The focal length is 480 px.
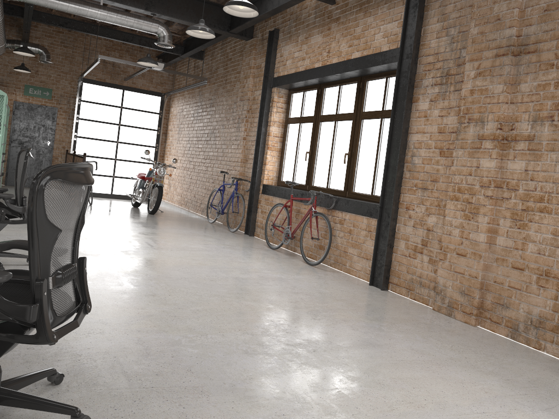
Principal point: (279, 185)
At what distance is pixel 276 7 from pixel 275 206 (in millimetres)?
2969

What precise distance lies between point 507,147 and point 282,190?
154 inches

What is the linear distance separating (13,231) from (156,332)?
12.8 feet

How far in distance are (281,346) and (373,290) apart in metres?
2.26

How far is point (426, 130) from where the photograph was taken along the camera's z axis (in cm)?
505

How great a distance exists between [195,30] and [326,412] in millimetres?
4910

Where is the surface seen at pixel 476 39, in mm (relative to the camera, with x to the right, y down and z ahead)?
(1848, -1368, 4528)

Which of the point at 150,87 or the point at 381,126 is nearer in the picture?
the point at 381,126

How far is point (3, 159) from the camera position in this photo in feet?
31.8

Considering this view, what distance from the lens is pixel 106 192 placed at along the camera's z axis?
13153 mm

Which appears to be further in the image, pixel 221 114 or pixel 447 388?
pixel 221 114

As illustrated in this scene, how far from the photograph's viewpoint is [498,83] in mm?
4277

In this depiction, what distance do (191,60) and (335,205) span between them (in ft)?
24.7

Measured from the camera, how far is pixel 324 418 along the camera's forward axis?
2309 mm

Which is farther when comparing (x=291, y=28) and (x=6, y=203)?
(x=291, y=28)

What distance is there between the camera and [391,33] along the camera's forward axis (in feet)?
18.7

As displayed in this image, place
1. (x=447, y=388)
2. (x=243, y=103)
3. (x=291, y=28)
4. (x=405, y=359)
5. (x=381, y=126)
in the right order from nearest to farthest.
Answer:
(x=447, y=388) < (x=405, y=359) < (x=381, y=126) < (x=291, y=28) < (x=243, y=103)

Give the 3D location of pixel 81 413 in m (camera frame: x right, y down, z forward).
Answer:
(-0.81, 0.94, 1.98)

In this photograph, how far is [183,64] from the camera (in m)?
12.9

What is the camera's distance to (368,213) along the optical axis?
5.71 meters

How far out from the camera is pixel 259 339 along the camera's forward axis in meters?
3.29

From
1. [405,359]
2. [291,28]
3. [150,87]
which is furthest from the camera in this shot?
[150,87]

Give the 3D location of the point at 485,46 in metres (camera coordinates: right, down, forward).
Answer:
(1.89, -1.27, 4.43)
